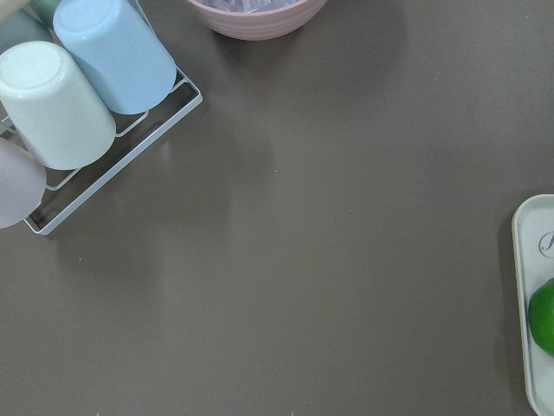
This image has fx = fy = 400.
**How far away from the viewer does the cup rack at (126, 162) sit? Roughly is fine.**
434 mm

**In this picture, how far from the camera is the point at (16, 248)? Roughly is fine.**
423 mm

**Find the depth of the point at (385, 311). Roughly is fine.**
398 mm

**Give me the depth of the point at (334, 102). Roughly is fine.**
444 mm

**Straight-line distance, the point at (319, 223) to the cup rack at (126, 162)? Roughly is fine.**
217 mm

